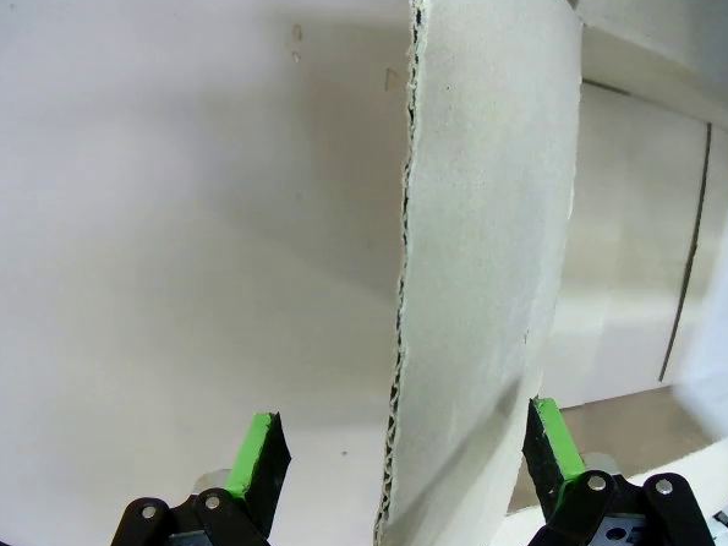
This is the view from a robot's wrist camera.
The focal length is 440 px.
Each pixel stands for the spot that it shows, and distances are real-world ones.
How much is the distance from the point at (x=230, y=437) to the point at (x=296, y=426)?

1.9 in.

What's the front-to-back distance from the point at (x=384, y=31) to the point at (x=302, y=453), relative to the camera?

1.9 in.

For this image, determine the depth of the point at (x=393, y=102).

10.6 in.

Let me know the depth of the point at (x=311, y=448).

12.0 in.

